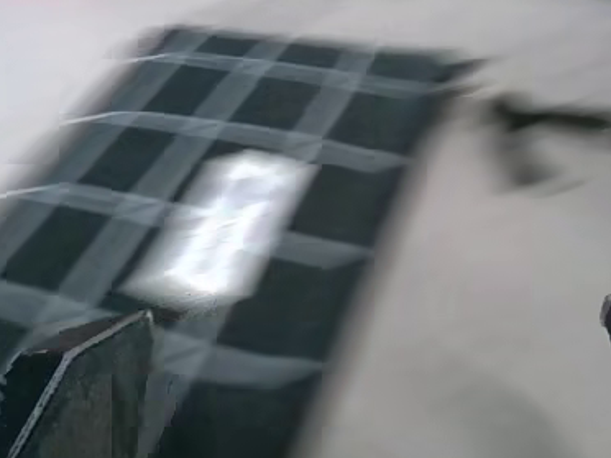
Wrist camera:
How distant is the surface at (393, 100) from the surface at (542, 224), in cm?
7.6
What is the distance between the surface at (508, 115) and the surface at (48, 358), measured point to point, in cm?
19.0
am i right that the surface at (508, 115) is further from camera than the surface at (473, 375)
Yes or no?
yes
